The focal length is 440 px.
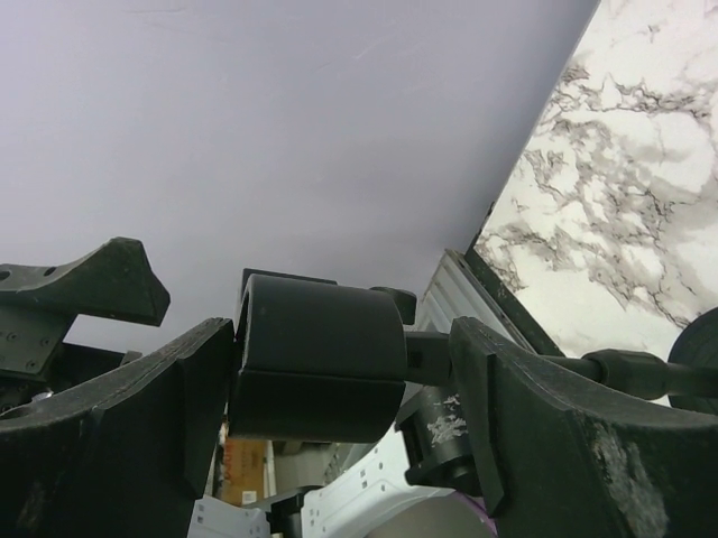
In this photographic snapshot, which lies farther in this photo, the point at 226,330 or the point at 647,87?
the point at 647,87

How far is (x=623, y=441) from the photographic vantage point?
0.173 feet

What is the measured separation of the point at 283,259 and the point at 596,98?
39.8 centimetres

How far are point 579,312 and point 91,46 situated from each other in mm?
517

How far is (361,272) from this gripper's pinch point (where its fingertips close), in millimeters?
473

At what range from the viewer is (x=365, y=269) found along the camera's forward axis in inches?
24.38

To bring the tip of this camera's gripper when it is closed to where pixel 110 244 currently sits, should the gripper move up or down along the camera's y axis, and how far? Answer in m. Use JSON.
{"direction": "up", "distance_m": 0.032}

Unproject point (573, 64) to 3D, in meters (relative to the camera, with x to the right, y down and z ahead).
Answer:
(0.226, -0.221, 0.465)

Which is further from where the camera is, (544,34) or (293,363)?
(544,34)

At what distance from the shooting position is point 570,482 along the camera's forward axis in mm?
67

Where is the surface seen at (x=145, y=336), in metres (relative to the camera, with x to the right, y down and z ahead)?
(-0.303, 0.092, 0.612)

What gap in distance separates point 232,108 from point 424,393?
1.143ft

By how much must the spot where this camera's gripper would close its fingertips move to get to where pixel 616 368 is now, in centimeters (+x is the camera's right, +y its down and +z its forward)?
(12.7, 2.6, 5.8)

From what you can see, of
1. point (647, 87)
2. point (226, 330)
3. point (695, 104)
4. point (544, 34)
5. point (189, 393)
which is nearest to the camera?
point (189, 393)

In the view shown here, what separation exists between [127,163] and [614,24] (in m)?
0.52

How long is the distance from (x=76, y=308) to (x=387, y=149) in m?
0.38

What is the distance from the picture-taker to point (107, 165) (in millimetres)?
467

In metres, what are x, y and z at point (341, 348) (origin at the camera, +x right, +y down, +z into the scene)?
(-0.005, 0.020, 0.114)

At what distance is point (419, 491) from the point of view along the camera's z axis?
36.9cm

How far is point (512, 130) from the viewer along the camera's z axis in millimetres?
547

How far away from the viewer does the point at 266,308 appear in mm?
112

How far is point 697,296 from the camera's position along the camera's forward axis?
31.4 cm

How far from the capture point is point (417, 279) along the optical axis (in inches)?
25.65

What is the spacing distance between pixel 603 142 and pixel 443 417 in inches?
11.60

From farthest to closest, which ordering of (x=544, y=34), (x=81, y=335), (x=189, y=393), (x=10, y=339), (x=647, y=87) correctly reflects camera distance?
(x=81, y=335), (x=544, y=34), (x=647, y=87), (x=10, y=339), (x=189, y=393)

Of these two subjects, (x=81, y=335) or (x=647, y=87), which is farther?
(x=81, y=335)

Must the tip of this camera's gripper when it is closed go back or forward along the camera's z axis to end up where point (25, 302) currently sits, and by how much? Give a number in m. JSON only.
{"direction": "forward", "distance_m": 0.092}
